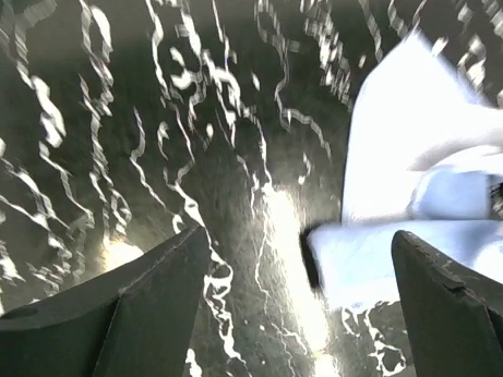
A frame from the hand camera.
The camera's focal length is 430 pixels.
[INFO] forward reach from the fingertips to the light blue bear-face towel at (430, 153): 21 centimetres.
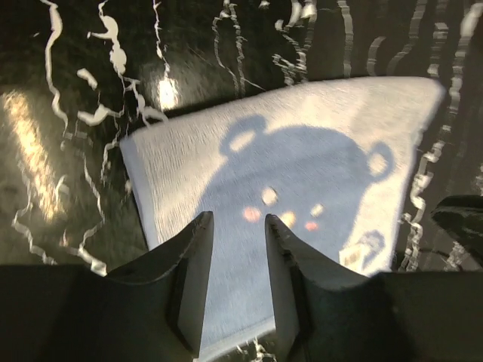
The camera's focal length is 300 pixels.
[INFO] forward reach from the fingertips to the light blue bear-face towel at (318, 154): 9 centimetres.
